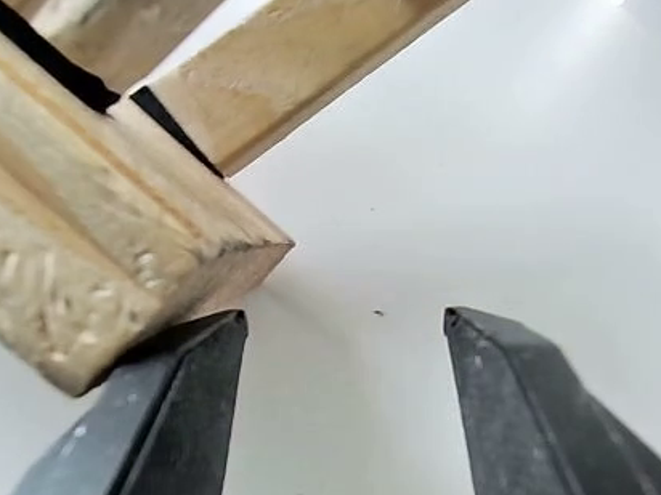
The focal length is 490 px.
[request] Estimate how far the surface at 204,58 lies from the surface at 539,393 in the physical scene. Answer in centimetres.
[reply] approx 14.5 centimetres
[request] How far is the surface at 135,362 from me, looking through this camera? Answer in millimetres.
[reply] It's roughly 71 millimetres from the lens.
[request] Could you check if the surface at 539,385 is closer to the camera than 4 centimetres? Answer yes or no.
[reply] No.
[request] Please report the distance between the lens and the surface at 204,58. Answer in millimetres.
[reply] 163 millimetres or so.
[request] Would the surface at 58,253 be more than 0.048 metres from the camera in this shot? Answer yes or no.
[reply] Yes.
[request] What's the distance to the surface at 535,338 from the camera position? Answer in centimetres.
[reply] The camera is 7.3 centimetres from the surface at 535,338.
